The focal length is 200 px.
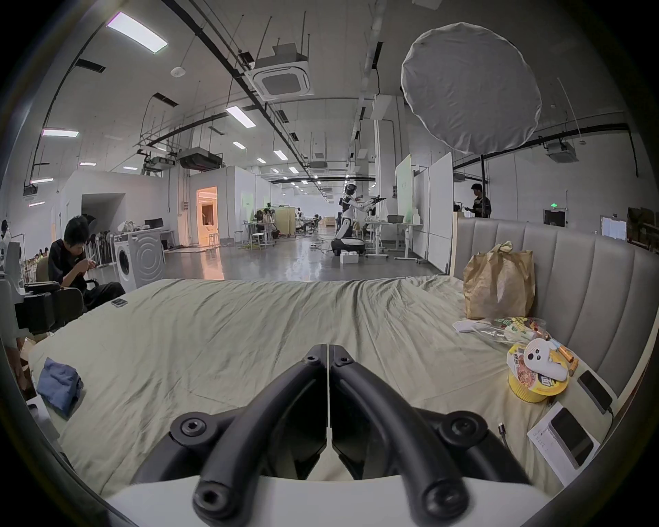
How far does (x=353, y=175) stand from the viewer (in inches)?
274.36

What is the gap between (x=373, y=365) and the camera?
40.9 centimetres

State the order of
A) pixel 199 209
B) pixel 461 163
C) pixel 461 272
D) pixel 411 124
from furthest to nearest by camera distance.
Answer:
pixel 461 163 > pixel 199 209 > pixel 411 124 > pixel 461 272

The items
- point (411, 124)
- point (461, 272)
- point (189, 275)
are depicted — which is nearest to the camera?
point (461, 272)

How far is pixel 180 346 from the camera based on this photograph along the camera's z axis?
1.379 feet

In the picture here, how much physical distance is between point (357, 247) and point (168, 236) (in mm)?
6714

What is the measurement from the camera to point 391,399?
0.187 feet

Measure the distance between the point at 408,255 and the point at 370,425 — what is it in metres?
4.357

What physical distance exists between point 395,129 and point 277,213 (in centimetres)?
512.7

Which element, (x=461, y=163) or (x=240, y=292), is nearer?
(x=240, y=292)

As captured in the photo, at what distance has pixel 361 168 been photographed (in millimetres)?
6840

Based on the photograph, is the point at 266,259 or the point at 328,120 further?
the point at 328,120

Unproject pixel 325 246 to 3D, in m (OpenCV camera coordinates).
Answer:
(-0.109, -0.474, 5.181)

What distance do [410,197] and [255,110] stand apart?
15.173 ft

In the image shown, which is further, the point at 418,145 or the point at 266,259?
the point at 418,145

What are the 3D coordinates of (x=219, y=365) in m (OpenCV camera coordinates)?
(-0.267, 0.247, 0.382)

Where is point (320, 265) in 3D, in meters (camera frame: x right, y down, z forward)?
(-0.165, 0.032, 3.476)

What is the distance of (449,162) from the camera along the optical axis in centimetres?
210.5

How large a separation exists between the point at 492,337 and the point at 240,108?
514.8 cm

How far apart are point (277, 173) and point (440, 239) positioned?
6.831 m

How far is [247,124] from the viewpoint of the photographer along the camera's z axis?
3896mm

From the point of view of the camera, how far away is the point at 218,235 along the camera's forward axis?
645.1 centimetres

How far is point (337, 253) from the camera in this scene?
4.089 metres
